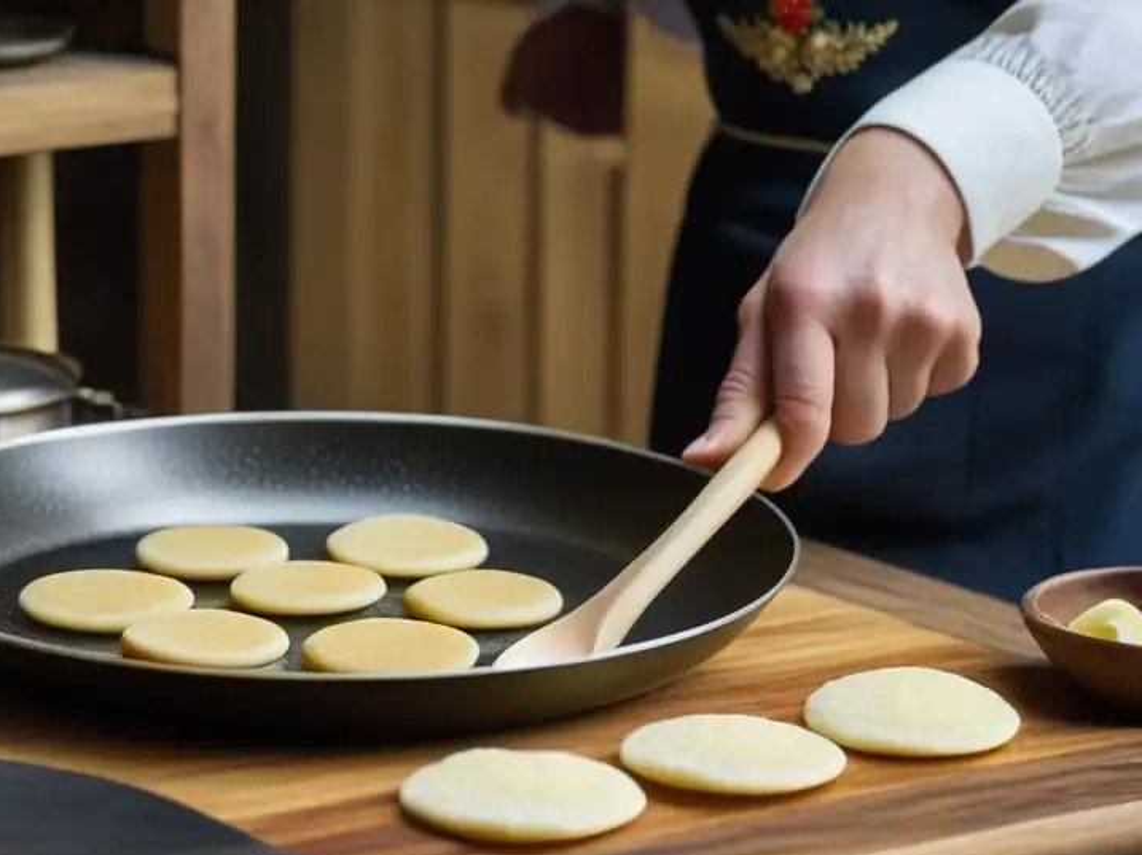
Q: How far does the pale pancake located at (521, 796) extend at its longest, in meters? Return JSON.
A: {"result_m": 0.10}
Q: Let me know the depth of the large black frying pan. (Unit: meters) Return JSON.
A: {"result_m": 2.10}
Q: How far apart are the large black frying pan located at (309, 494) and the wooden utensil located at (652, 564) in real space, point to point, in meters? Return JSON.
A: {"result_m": 0.29}
